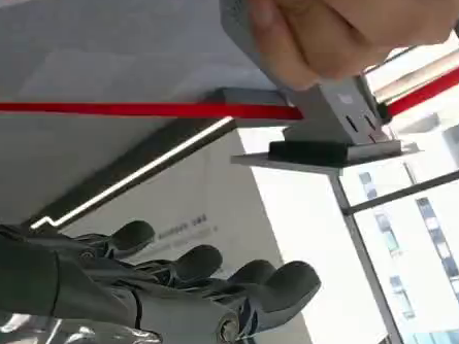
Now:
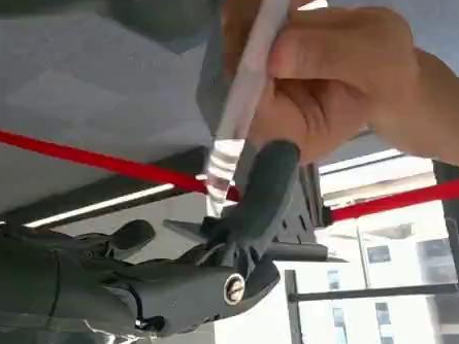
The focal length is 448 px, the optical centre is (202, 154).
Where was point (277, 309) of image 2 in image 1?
[323, 229]
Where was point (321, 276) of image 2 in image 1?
[357, 188]
